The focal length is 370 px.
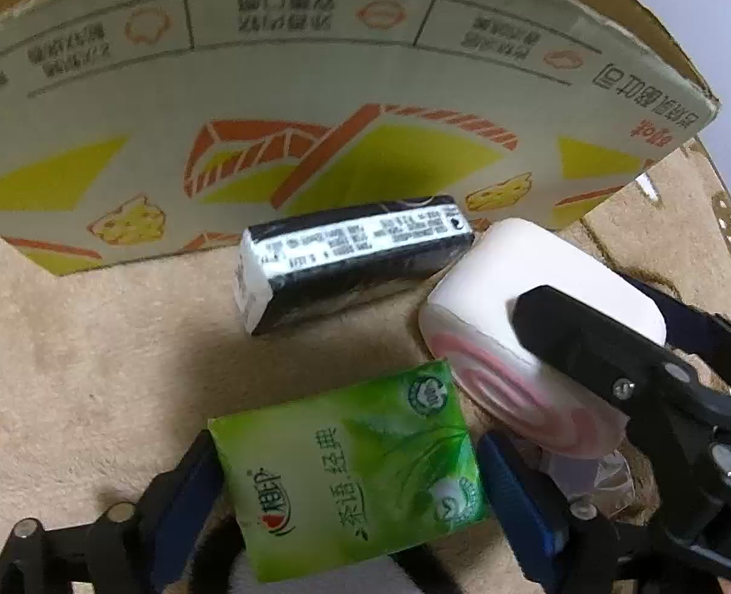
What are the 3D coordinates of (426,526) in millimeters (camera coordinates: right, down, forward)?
(18, 65, 91)

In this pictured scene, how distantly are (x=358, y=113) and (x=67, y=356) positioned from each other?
0.130 m

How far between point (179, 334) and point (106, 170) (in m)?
0.066

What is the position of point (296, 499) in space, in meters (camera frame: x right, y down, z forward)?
(-0.018, 0.053, 0.088)

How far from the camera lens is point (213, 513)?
0.106 m

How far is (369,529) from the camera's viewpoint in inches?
3.47

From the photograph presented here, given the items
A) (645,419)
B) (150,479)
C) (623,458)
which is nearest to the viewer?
(645,419)

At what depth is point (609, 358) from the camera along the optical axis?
7.3 cm

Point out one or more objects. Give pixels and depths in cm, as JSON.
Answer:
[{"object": "beige flower rug", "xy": [56, 363], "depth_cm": 10.5}, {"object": "green tissue pack", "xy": [353, 474], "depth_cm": 9.2}, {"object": "black tissue pack", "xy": [353, 261], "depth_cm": 9.0}, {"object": "printed cardboard box", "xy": [298, 121], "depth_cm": 7.8}]

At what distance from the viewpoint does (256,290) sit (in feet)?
0.292

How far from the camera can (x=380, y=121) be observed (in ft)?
0.271

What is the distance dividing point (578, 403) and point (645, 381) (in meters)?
0.027

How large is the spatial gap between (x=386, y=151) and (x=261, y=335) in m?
0.074

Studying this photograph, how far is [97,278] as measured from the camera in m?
0.118

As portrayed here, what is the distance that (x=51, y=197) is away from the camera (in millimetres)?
71

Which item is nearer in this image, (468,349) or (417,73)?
(417,73)

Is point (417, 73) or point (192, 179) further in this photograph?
point (192, 179)

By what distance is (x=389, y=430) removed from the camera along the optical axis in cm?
9.8
